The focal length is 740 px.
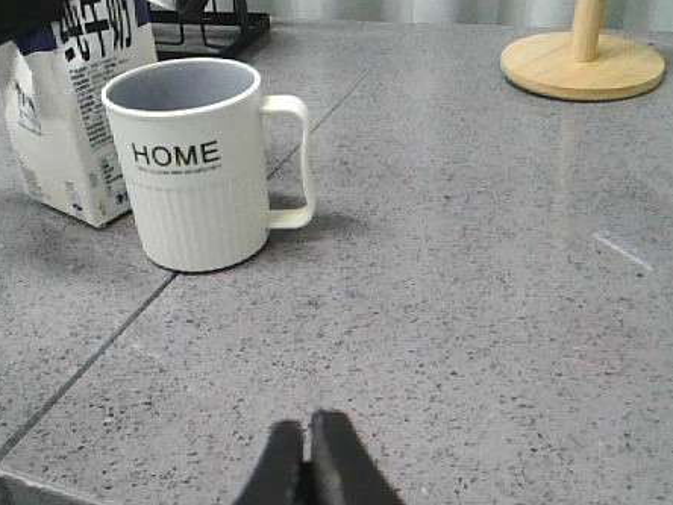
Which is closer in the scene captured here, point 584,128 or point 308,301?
point 308,301

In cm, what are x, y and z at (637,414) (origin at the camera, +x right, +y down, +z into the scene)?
(12.4, 6.7, 31.4)

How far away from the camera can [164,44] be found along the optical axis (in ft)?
2.435

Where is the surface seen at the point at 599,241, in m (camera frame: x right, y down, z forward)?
(0.146, -0.006, 0.425)

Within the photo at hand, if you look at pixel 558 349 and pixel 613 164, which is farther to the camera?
pixel 613 164

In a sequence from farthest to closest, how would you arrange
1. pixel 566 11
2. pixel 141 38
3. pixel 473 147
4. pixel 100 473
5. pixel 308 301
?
1. pixel 566 11
2. pixel 473 147
3. pixel 141 38
4. pixel 308 301
5. pixel 100 473

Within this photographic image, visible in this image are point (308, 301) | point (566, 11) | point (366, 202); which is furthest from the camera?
point (566, 11)

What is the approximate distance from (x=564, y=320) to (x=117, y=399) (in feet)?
0.704

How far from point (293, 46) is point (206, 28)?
0.354 feet

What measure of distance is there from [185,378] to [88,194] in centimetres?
15.6

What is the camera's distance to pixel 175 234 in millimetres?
397

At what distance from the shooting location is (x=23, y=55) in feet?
1.334

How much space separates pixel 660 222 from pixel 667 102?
0.603 ft

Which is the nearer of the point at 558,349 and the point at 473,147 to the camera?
the point at 558,349

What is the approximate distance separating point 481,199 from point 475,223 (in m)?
0.030

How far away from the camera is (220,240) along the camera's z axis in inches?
15.81

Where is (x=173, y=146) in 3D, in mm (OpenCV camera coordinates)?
(-80, -52, 363)

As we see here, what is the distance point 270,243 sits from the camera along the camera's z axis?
0.437 meters

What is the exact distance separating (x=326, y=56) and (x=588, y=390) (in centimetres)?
47.2

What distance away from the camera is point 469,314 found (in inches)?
14.72

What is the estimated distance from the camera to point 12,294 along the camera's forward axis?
0.405 metres

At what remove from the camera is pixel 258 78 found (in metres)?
0.386

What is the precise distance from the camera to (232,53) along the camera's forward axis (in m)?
0.711
